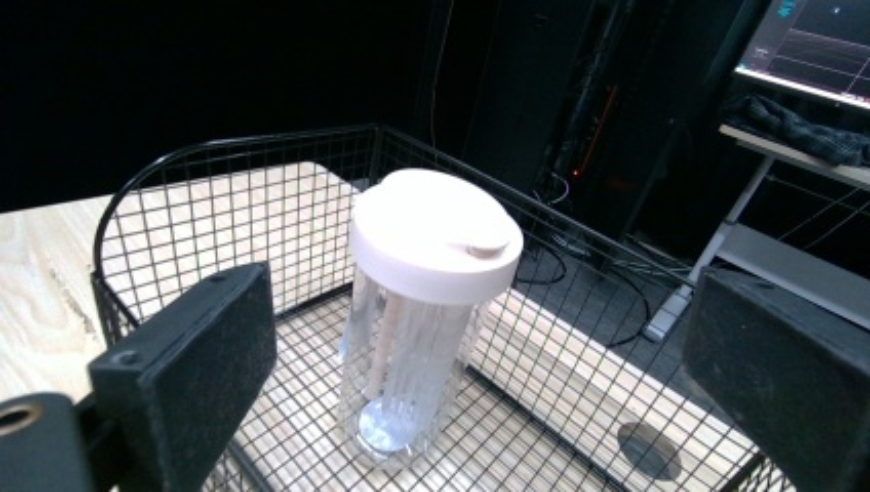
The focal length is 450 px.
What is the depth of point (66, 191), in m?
1.008
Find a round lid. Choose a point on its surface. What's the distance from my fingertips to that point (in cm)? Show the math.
Where the fingertips would meet: at (469, 272), depth ~ 11.2 cm
Round lid: at (436, 236), depth ~ 19.2 cm
Forward = object depth - fingertip depth = 19.2 - 11.2 = 8.0 cm
Right of the fingertips ~ -0.8 cm
Down from the fingertips ~ -1.0 cm
Total distance = sqrt(forward**2 + right**2 + down**2) = sqrt(8.0**2 + (-0.8)**2 + (-1.0)**2) = 8.1 cm
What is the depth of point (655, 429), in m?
0.361
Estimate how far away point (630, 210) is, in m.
1.543
